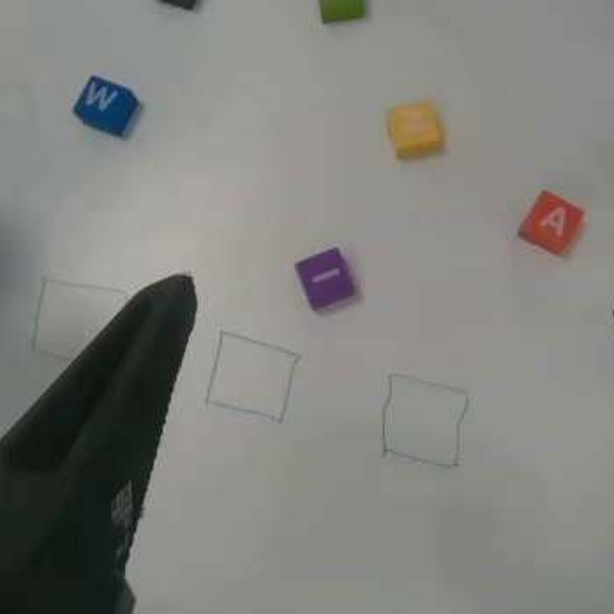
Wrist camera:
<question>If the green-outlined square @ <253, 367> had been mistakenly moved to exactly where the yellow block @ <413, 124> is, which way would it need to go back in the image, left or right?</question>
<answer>left</answer>
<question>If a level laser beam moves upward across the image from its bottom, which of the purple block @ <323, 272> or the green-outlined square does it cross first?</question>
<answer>the green-outlined square</answer>
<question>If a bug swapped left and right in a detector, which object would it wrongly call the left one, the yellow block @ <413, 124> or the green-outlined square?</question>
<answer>the yellow block</answer>
